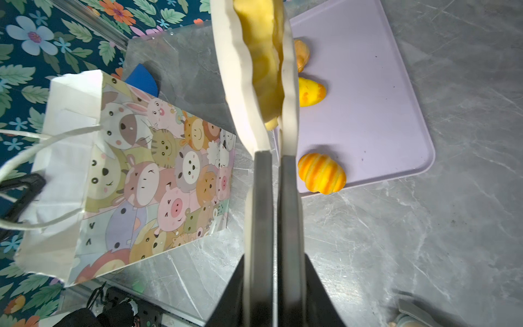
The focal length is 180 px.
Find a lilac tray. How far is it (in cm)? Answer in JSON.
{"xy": [365, 126], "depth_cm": 35.3}
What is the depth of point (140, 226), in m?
0.225
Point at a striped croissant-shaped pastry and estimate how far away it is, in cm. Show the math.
Pixel: (322, 174)
Opposite edges: (305, 183), (336, 163)
Size in pixels = √((336 - 305)² + (183 - 163)²) = 37 px
Real size ≈ 6.5 cm
Depth = focal length × real size / size in pixels = 180 × 6.5 / 37 = 31.6 cm
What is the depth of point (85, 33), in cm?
59.9
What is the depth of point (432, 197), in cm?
30.7
